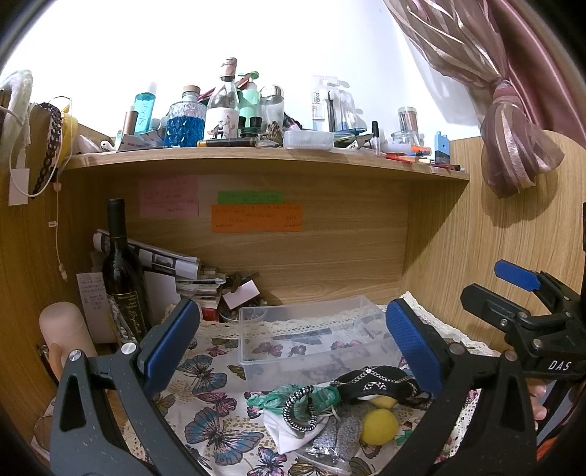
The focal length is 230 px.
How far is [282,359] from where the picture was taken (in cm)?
26.4

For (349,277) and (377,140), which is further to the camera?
(349,277)

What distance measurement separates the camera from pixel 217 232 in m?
0.483

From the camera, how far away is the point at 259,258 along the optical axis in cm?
51.6

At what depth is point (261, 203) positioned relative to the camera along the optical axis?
496 millimetres

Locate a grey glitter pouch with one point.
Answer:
(337, 438)

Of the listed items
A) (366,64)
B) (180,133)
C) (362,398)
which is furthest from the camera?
(366,64)

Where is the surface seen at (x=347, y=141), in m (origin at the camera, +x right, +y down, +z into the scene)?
(0.080, -0.140, 0.304)

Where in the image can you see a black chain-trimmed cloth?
(381, 383)

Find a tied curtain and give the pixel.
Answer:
(513, 121)

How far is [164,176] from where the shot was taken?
0.429m

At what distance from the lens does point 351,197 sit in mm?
544

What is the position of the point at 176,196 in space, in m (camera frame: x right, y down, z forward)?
(-0.257, -0.089, 0.446)

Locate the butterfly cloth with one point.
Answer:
(215, 432)

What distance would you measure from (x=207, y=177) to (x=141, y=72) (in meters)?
0.375

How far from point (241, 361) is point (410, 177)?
0.477 m

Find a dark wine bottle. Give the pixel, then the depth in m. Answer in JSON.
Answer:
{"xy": [122, 271], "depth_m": 0.250}

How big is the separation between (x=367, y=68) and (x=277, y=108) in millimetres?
394

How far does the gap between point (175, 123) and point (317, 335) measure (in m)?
0.460

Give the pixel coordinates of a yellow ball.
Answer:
(379,427)

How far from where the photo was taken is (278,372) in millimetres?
266

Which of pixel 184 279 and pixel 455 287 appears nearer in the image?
pixel 184 279

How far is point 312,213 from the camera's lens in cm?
52.9
